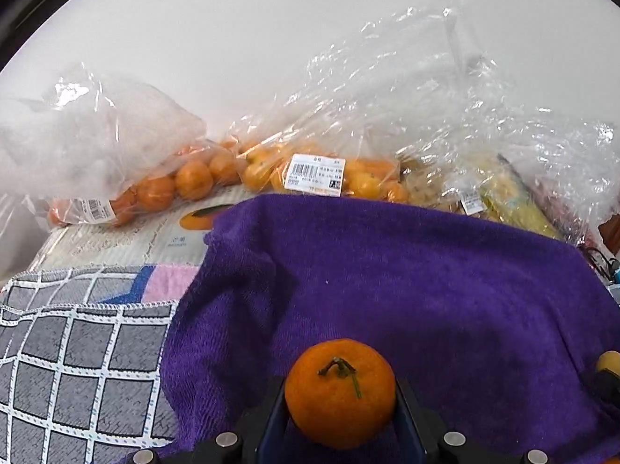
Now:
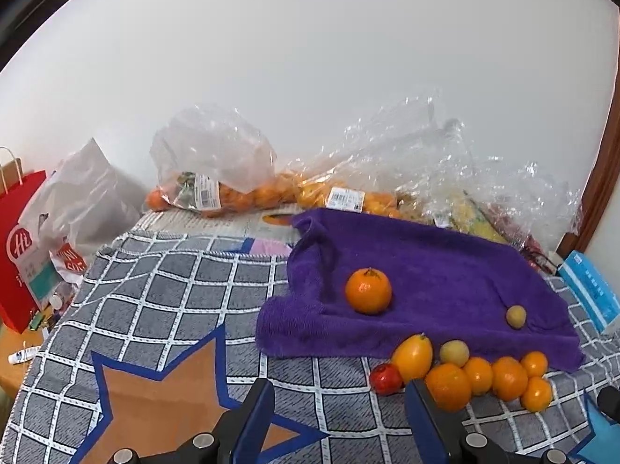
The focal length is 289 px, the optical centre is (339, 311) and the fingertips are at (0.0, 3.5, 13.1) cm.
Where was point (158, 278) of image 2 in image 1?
[22, 367]
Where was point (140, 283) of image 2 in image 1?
[8, 375]
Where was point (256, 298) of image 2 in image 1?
[134, 412]
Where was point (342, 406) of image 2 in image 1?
out of view
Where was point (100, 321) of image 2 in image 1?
out of view
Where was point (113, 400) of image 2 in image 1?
out of view
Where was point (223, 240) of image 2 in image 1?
[108, 279]
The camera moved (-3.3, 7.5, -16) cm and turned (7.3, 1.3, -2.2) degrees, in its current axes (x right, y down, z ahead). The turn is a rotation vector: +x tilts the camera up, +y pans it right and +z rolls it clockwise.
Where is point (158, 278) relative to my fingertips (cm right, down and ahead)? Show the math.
Match in image 1: (22, 367)
Lens distortion: too large to triangulate
Depth ~ 25.0 cm
Right of the camera ~ -18.3 cm
Down from the camera ~ -3.4 cm
From the fingertips = (right, down, depth) - fingertips = (-18.3, -3.4, 25.0) - (0.0, 3.5, 13.1) = (-18.3, -6.9, 11.9) cm
Is that point where the fingertips would close? no
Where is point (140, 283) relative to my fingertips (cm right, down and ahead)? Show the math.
Match in image 1: (8, 375)
Lens distortion: too large to triangulate
Depth ~ 23.9 cm
Right of the camera ~ -20.0 cm
Down from the camera ~ -2.8 cm
From the fingertips = (right, down, depth) - fingertips = (-20.0, -2.8, 23.9) - (0.0, 3.5, 13.1) = (-20.0, -6.3, 10.8) cm
Is that point where the fingertips would close? no
